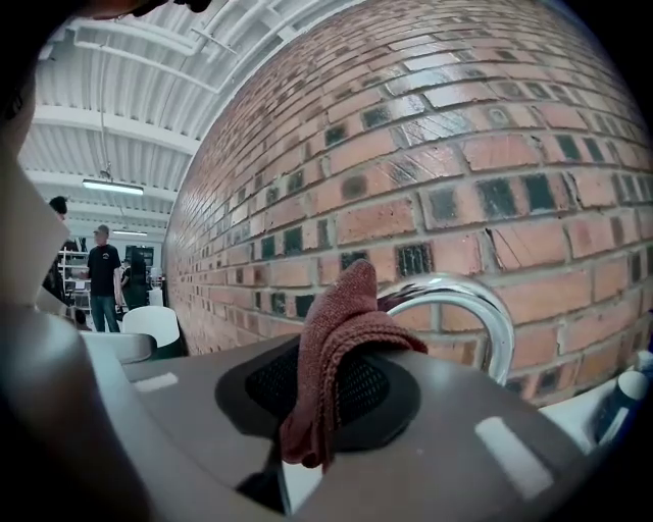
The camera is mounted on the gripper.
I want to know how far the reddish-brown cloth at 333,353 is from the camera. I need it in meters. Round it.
I'd say 0.07 m.
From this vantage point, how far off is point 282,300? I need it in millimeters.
Roughly 300 mm.
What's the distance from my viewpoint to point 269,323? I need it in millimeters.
Somewhere near 322 mm.
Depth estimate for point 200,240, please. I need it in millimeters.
671 mm from the camera.
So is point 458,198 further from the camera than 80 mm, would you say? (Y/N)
Y
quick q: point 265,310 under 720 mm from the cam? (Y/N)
Y
